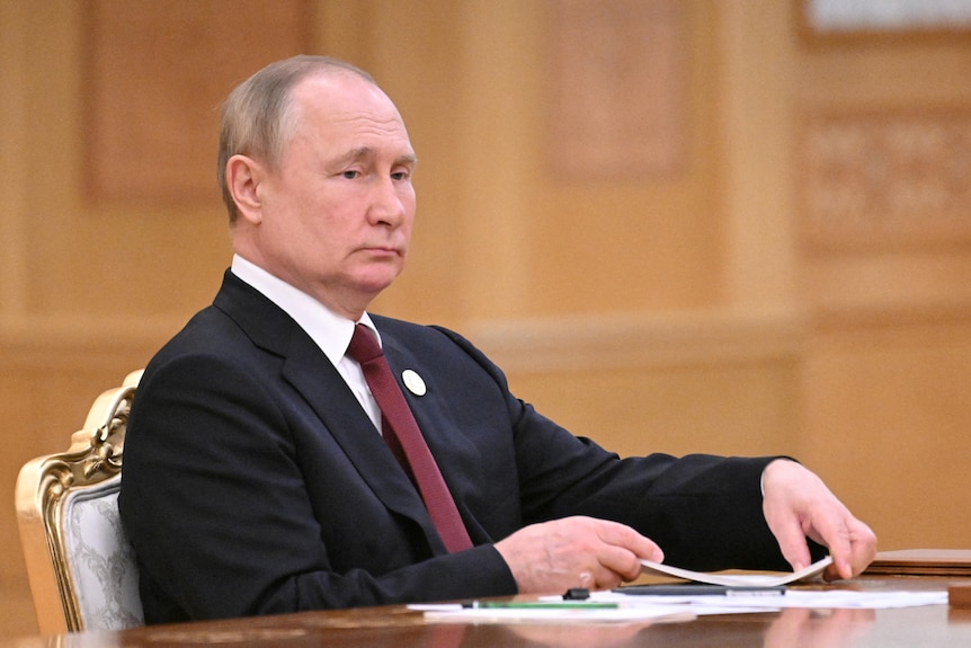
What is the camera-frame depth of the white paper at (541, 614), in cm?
652.0
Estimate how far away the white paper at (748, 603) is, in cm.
662.2
